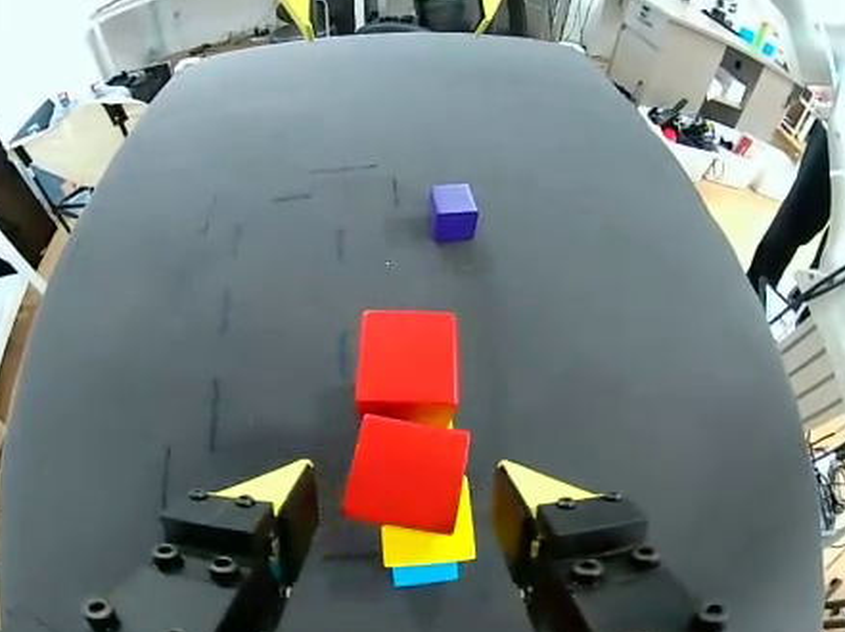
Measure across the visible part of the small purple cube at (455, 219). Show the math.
Actual size: about 4.2 cm
Endpoints: (455, 184), (455, 240)
Size in pixels = 240 - 184 = 56 px
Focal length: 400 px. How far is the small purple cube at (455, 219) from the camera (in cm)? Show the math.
Distance = focal length * actual size / size in pixels = 400 * 4.2 / 56 = 30.0 cm
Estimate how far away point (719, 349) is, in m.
0.253
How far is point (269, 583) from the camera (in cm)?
7.0
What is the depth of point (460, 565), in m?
0.186
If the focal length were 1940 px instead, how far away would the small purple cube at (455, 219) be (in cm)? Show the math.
Distance = focal length * actual size / size in pixels = 1940 * 4.2 / 56 = 145.5 cm
